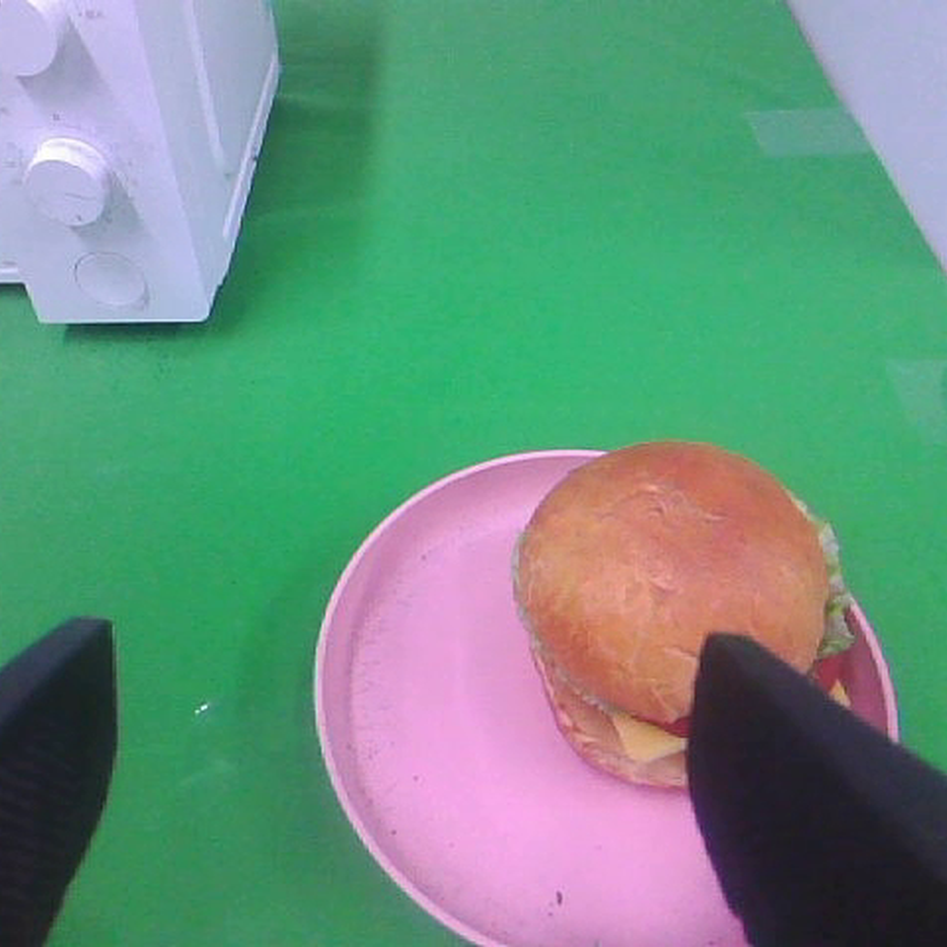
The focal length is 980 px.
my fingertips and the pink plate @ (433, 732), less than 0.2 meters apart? no
